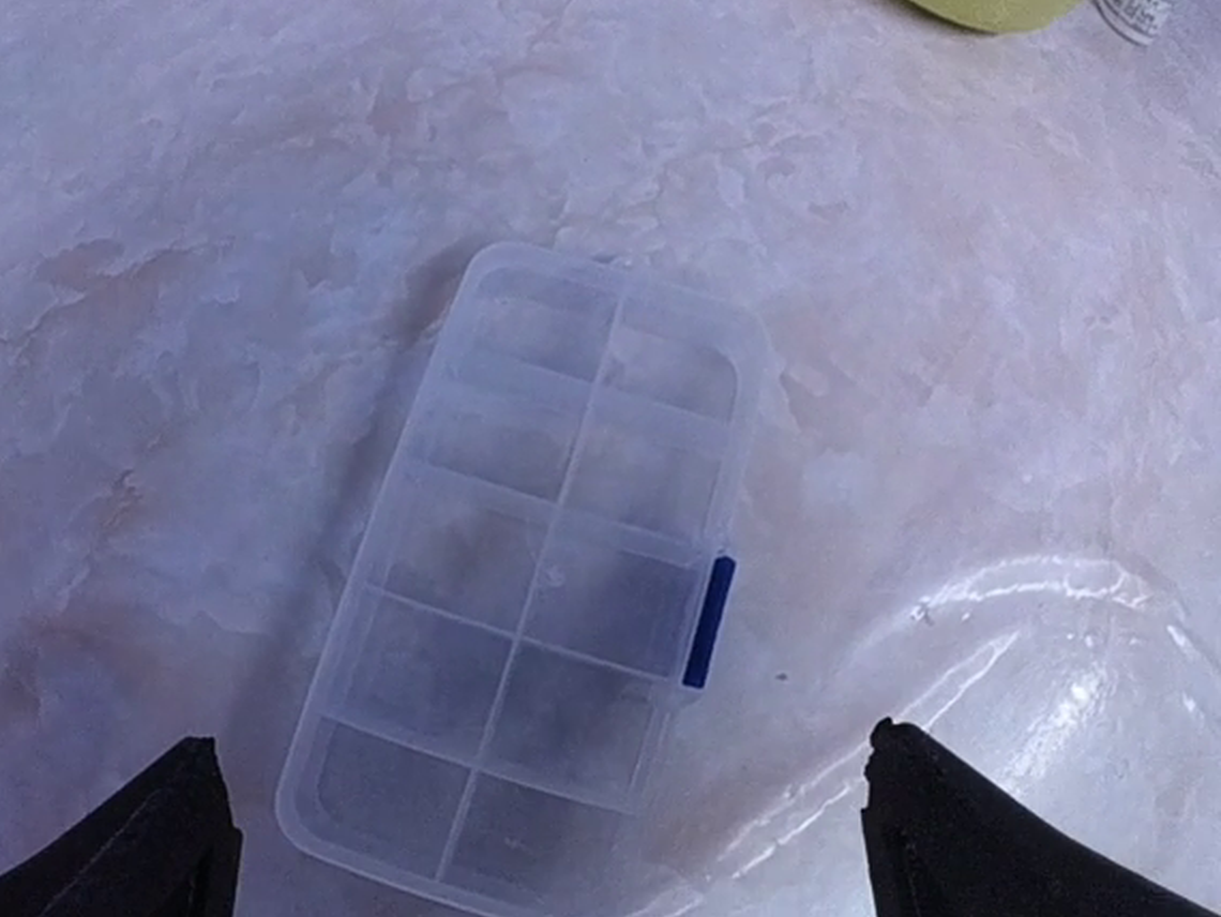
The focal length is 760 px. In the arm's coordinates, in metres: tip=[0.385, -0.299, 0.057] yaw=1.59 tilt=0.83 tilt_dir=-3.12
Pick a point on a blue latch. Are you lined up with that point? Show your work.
Blue latch: pixel (707, 624)
Where the gripper would land if it went straight down: (548, 754)
Error right in the picture ≈ 0.033 m
Error up in the picture ≈ 0.025 m
Picture right, in the arm's axes = (cos(yaw), sin(yaw)) = (cos(1.59), sin(1.59)) = (-0.019, 1.000)
Picture up, in the arm's axes = (-sin(yaw), cos(yaw)) = (-1.000, -0.019)
Move = error right × picture right + error up × picture up = 0.033 × (-0.019, 1.000) + 0.025 × (-1.000, -0.019) = (-0.026, 0.033) m
Goal = tip + move = (0.385, -0.299) + (-0.026, 0.033) = (0.359, -0.266) m
Length of the move = √((-0.026)² + 0.033²) = 0.042 m
Lined up (within 0.02 m)? 0.042 ≥ 0.02, so no
